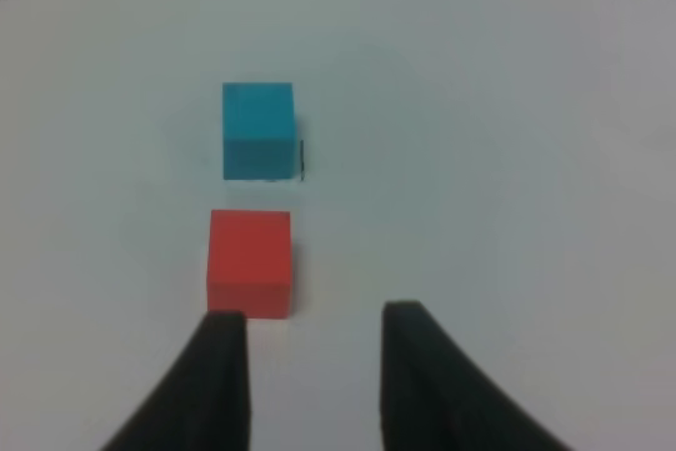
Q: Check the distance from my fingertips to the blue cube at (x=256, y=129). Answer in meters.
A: It's 0.300 m.
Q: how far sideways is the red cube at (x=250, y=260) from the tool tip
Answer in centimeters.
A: Looks like 1.1 cm to the left.
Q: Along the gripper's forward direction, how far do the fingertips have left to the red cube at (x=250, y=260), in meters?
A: The red cube at (x=250, y=260): 0.220 m.
